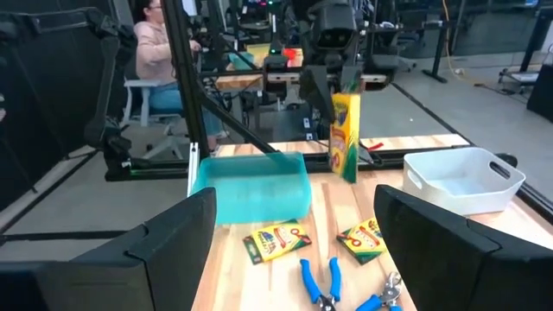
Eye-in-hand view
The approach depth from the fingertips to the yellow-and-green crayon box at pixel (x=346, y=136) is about 22.3 centimeters.
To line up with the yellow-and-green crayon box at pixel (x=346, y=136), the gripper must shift right.
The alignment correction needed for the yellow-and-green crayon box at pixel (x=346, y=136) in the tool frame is 7.4 centimeters to the right and 4.4 centimeters down.
